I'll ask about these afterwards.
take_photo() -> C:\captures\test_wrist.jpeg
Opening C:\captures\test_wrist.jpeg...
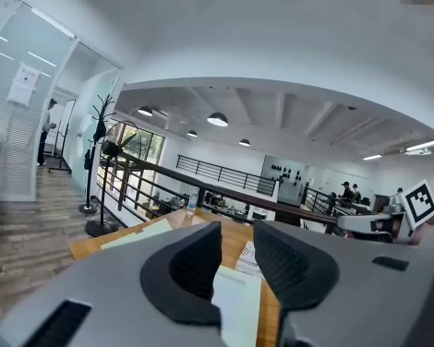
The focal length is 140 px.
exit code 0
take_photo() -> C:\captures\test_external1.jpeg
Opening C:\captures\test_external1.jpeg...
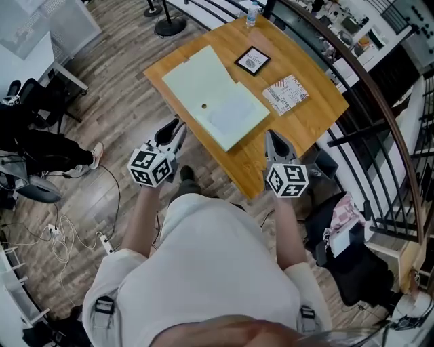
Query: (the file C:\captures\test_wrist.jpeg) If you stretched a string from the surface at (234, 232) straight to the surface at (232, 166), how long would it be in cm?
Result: ~616 cm
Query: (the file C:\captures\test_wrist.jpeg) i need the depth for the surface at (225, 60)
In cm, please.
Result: ~132 cm
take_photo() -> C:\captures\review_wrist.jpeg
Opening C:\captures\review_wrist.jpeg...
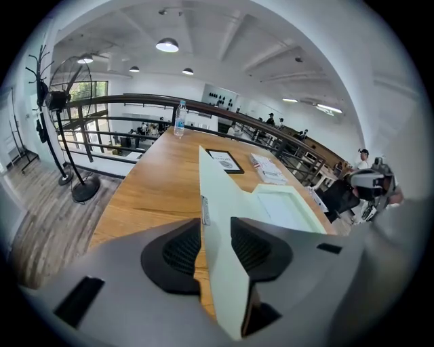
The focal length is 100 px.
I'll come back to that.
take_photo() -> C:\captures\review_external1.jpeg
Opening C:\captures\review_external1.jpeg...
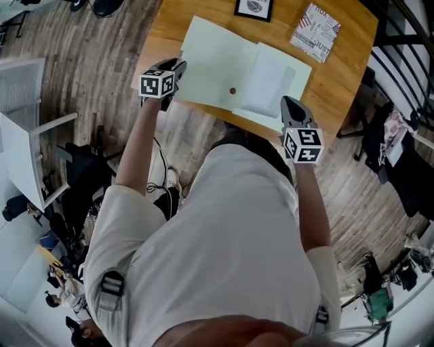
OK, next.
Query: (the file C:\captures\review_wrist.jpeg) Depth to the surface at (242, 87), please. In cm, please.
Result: ~491 cm
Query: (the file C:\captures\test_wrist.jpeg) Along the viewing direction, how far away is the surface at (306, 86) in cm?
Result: ~99 cm
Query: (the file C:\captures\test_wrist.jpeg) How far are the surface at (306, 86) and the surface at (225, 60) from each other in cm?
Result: ~98 cm
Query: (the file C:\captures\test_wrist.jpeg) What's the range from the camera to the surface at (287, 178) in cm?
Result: ~635 cm
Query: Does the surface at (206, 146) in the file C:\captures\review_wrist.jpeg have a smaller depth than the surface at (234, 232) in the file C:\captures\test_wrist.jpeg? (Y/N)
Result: Y
